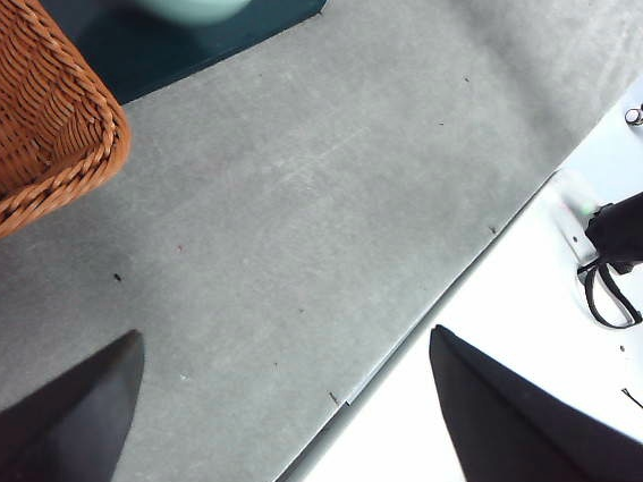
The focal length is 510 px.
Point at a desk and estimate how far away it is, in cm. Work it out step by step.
Pixel: (292, 205)
Opposite edges: (175, 84), (402, 339)
Size in the image = √((402 − 175)² + (339 − 84)²) = 341 px
True size ≈ 24.9 cm
Depth = focal length × true size ÷ size in the image = 510 × 24.9 ÷ 341 = 37.2 cm
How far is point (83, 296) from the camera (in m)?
0.299
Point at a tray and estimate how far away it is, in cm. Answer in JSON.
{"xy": [143, 49], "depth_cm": 36.9}
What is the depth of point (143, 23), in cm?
37.7
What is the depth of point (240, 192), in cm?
36.5
